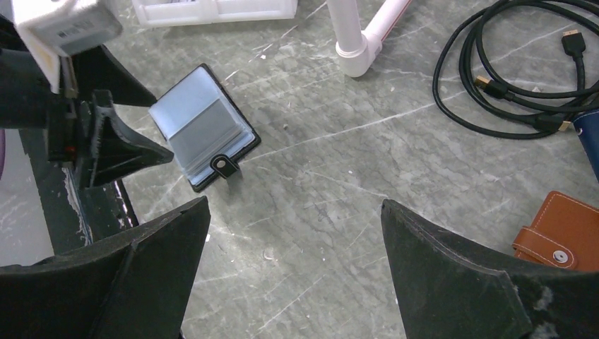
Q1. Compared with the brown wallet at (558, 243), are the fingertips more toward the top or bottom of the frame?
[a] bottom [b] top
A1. b

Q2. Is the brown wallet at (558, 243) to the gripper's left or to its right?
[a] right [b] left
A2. a

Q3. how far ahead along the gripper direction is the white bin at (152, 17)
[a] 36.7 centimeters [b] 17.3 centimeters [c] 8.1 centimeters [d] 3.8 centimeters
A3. a

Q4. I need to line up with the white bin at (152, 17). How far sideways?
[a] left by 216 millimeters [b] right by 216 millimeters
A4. a

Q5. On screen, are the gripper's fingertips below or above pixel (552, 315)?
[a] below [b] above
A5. b

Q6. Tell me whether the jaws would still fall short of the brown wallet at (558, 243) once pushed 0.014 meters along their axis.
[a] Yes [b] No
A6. a

